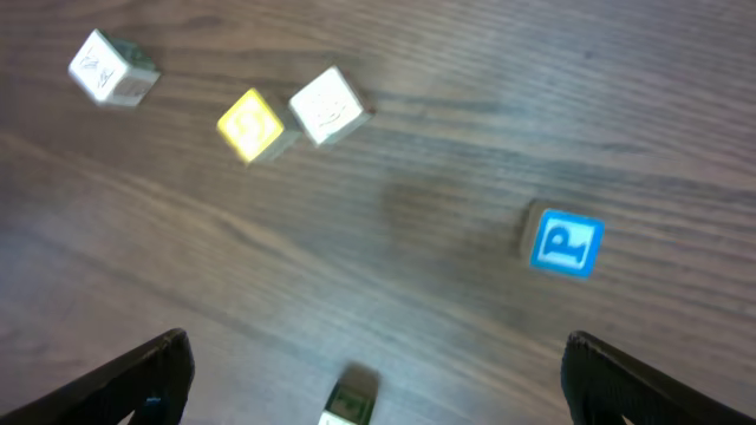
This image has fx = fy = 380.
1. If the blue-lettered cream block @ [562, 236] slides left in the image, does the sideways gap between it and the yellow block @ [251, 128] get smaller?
Yes
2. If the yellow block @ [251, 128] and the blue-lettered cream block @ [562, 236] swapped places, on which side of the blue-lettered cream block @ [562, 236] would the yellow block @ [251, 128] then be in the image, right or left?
Right
